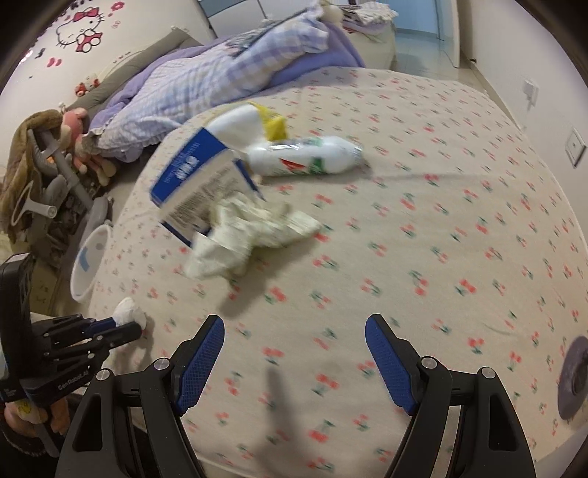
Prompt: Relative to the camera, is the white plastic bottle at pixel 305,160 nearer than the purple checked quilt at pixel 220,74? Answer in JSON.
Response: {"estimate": true}

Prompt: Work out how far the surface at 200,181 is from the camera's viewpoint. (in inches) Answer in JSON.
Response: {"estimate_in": 7.1}

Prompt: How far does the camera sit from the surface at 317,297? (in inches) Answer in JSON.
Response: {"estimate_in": 6.7}

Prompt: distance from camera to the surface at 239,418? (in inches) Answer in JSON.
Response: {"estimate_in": 5.4}

